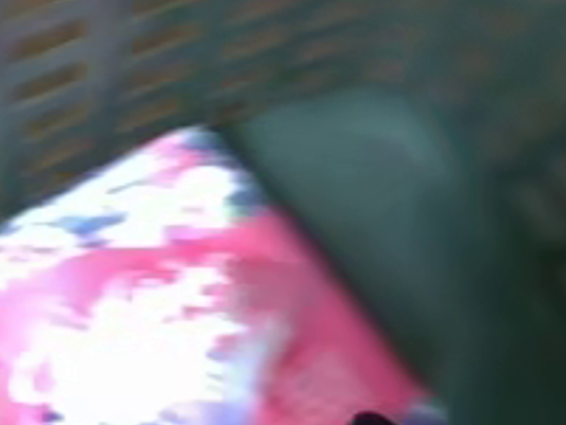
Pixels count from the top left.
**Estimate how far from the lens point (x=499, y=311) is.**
around 377 millimetres

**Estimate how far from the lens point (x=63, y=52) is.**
around 254 millimetres

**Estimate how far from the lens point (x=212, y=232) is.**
around 308 millimetres

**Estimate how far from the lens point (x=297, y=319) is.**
around 307 millimetres

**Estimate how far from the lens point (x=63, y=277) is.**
around 290 millimetres

